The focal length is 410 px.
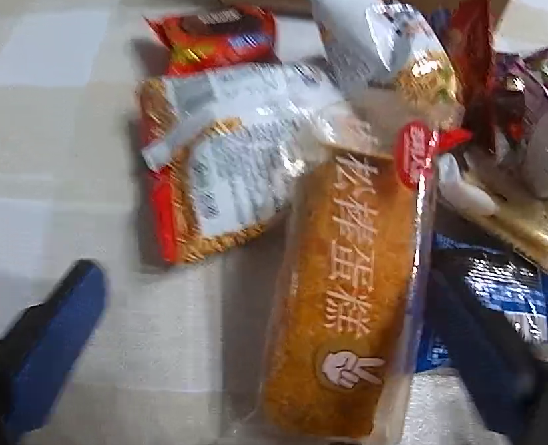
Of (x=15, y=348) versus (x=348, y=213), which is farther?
(x=348, y=213)

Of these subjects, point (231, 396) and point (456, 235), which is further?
point (456, 235)

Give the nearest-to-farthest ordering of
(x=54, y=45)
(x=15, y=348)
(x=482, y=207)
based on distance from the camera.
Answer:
(x=15, y=348)
(x=482, y=207)
(x=54, y=45)

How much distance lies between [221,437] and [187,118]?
0.478ft

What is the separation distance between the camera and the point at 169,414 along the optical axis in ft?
0.505

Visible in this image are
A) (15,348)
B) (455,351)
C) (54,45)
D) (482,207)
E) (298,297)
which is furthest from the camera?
(54,45)

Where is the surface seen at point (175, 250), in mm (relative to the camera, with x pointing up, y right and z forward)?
(-13, -44, 181)

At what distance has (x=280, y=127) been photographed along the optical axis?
190mm

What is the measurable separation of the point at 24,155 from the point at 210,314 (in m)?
0.149

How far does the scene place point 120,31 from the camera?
281 mm

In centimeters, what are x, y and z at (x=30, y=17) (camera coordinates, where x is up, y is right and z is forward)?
(17.3, -21.8, 28.3)

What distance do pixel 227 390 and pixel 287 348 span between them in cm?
4.0

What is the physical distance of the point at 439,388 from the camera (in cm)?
16.7

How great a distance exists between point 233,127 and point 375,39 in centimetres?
8.9

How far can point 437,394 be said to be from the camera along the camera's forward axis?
16.6 centimetres

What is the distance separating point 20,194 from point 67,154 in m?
0.038

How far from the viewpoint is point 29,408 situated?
0.219ft

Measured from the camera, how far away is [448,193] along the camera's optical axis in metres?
0.203

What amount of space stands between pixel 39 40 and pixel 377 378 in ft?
1.078

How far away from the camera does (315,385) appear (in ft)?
0.458

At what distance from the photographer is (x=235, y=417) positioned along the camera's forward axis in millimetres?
156

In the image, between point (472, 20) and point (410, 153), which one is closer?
point (410, 153)

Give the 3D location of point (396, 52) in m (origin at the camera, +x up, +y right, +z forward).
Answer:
(0.087, 0.065, 0.195)
